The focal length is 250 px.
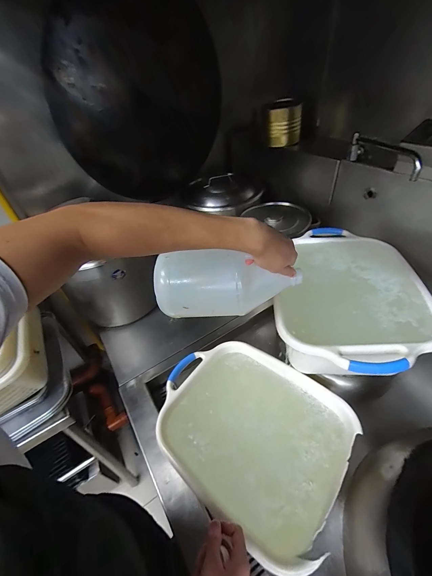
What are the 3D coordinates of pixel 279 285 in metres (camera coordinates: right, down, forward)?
(0.125, -0.004, 0.496)

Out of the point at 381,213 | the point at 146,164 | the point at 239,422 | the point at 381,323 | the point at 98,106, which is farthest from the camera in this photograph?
the point at 146,164

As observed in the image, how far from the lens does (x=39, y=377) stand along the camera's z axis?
27.20 inches

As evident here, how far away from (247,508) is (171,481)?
20.6cm

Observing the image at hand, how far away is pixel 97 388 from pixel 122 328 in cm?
61.6

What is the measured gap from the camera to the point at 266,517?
1.559ft

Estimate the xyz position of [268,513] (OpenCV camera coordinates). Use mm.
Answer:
(99, 428, 478)

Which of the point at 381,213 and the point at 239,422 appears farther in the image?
the point at 381,213

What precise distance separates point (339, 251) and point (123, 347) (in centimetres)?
80.8

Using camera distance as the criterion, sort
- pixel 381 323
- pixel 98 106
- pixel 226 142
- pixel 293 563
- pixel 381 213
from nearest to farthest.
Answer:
pixel 293 563, pixel 381 323, pixel 98 106, pixel 381 213, pixel 226 142

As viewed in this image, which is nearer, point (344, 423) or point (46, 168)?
point (344, 423)

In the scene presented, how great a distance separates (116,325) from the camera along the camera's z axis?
0.993 metres

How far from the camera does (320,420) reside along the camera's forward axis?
59.0cm

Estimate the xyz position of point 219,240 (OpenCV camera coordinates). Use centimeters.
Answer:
(0.5, -6.9, 37.2)

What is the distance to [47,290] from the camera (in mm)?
279

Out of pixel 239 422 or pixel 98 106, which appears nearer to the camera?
pixel 239 422

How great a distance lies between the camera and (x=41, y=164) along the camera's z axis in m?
1.150

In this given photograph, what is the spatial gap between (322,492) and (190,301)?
447 mm

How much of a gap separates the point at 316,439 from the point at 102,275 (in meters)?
0.750

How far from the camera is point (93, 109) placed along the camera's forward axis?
0.756m

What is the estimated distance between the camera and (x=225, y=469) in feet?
1.763

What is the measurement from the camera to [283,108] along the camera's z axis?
0.890 meters

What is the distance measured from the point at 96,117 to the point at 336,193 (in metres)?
0.831
